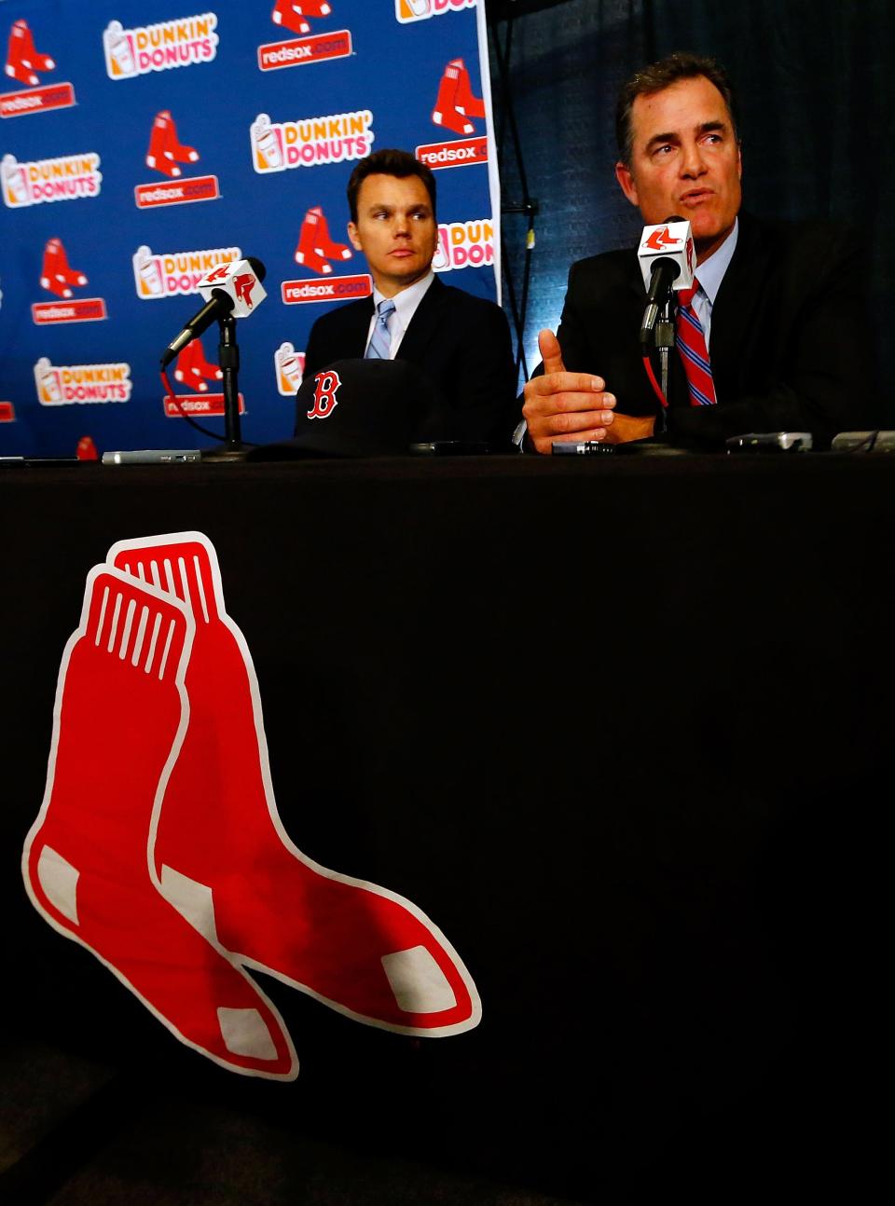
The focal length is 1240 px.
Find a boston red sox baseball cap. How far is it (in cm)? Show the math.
Location: (358, 413)
Opposite edges: (253, 449), (433, 390)
Span in the image = √((433 - 253)² + (449 - 390)²) = 189 px
True span ≈ 22.8 cm
Depth = focal length × true span / span in the image = 1240 × 22.8 / 189 = 149.6 cm
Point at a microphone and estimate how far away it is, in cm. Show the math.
Location: (664, 267)
Opposite edges: (644, 348), (676, 213)
Span in the image = √((676 - 644)² + (348 - 213)²) = 139 px
True span ≈ 16.0 cm
Depth = focal length × true span / span in the image = 1240 × 16.0 / 139 = 142.7 cm
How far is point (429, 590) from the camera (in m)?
1.15
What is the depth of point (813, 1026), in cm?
108.5
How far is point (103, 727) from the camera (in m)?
1.34
